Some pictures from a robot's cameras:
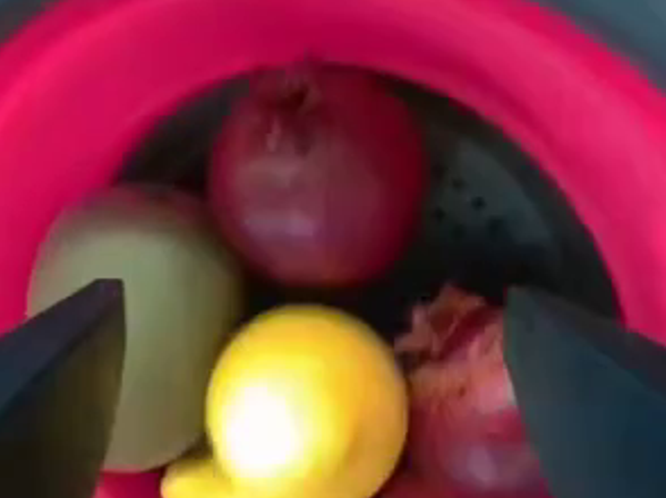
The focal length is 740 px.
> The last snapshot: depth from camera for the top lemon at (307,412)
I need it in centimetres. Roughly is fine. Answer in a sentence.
The top lemon at (307,412) is at a depth of 14 cm.
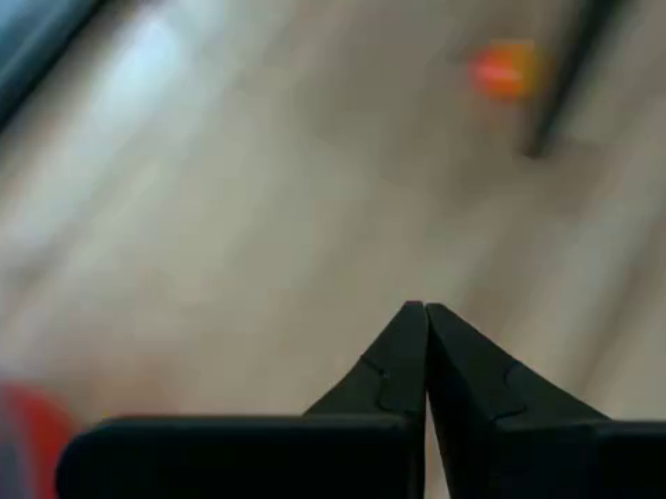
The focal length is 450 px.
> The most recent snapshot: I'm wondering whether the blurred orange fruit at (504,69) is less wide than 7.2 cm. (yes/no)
Yes
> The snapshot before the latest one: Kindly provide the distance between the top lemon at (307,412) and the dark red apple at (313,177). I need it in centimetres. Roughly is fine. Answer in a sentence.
The straight-line distance between the top lemon at (307,412) and the dark red apple at (313,177) is 4 cm.
